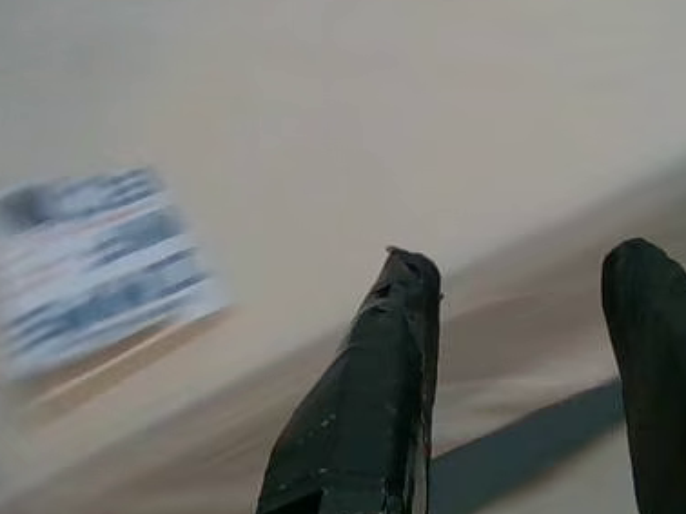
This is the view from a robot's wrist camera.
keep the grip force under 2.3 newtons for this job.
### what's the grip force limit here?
2.3 newtons

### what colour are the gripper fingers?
black

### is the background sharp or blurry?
blurry, looks like motion blur

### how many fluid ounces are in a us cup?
8 fluid ounces

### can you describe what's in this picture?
two dark gripper fingers point into a blurry view of a pale surface, with a blue and white patterned rectangular item off to the left.

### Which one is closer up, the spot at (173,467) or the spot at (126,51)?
the spot at (173,467)

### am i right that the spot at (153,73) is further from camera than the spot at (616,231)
yes

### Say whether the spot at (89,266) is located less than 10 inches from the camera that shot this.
no

